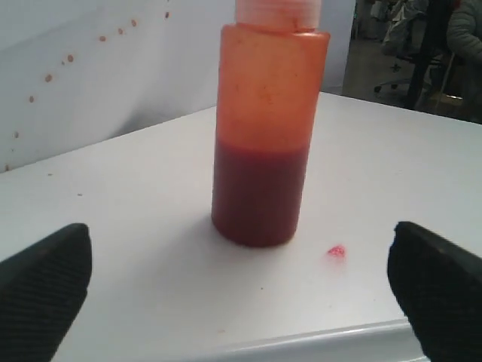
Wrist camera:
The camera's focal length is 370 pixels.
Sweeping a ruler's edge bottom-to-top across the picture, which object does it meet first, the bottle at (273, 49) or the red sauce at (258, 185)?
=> the red sauce
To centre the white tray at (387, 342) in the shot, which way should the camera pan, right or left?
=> right
